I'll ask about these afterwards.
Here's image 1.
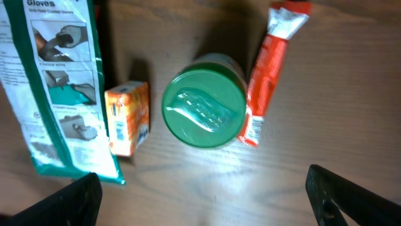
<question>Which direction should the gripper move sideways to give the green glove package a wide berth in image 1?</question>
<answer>right</answer>
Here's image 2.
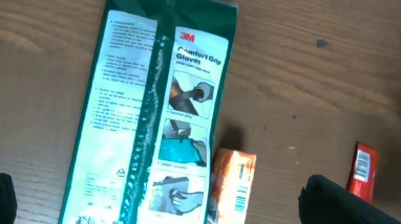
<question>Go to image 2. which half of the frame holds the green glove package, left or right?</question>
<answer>left</answer>
